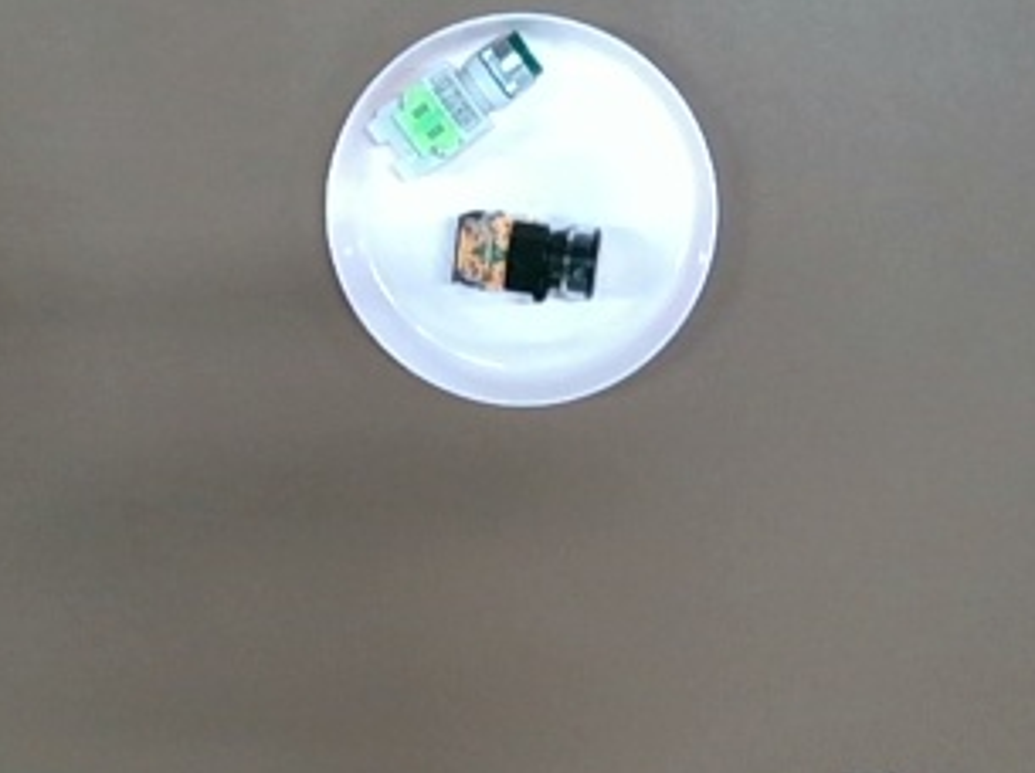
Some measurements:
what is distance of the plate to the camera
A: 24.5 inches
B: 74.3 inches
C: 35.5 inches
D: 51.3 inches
A
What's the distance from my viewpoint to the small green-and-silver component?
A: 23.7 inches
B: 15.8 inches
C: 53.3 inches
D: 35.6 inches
A
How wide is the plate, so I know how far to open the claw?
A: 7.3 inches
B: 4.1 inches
A
